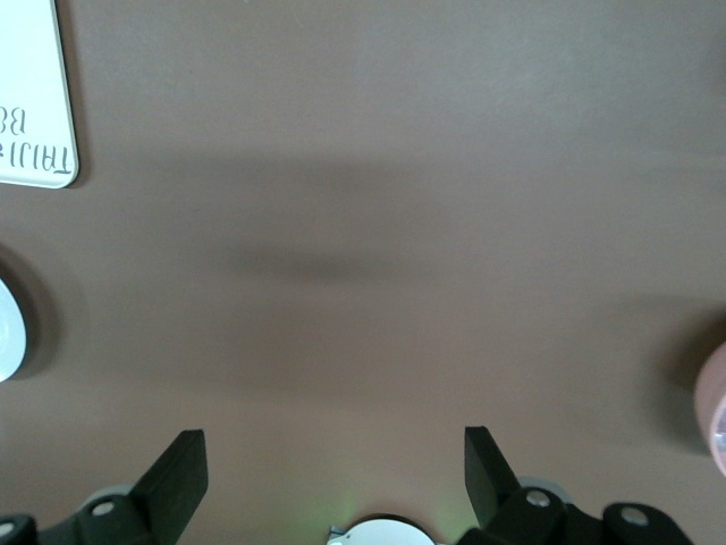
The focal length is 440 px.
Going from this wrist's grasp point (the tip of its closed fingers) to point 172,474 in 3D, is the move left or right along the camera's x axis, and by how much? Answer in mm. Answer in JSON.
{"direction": "left", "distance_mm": 43}

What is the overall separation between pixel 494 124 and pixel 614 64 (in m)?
0.117

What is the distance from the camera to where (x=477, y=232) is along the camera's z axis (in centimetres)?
47.3

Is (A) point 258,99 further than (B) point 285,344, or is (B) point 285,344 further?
(B) point 285,344

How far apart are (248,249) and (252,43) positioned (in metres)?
0.218

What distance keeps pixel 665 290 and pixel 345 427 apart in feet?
1.356

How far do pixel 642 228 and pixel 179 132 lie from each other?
0.502 m

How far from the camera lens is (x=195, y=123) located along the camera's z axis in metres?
0.474

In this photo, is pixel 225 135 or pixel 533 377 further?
pixel 533 377

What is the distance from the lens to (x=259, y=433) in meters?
0.609

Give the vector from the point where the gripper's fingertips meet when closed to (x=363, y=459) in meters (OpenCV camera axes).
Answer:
(0.008, 0.193, 0.436)

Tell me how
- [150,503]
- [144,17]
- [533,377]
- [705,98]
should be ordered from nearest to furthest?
[150,503], [705,98], [144,17], [533,377]

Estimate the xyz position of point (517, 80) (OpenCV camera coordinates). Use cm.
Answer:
(14.6, -18.6, 41.8)

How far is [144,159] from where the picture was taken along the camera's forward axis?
49.6 cm

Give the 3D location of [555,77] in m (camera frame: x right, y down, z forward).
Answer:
(0.180, -0.186, 0.413)

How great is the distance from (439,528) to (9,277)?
26.84 inches

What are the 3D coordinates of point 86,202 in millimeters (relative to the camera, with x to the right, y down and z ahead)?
(-336, -86, 524)

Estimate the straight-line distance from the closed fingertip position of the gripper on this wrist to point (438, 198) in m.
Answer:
0.345

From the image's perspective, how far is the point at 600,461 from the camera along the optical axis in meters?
0.550

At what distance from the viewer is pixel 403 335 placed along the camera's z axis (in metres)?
0.528

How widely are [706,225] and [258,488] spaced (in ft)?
2.152

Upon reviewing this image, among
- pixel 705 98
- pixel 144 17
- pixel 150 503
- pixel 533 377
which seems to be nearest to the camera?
pixel 150 503

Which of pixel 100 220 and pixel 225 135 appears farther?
pixel 100 220

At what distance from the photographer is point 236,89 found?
1.495ft

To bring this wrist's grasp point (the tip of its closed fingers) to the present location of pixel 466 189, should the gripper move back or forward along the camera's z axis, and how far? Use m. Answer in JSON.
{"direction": "forward", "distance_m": 0.295}

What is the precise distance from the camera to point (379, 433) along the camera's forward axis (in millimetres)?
581

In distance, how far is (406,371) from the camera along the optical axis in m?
0.544
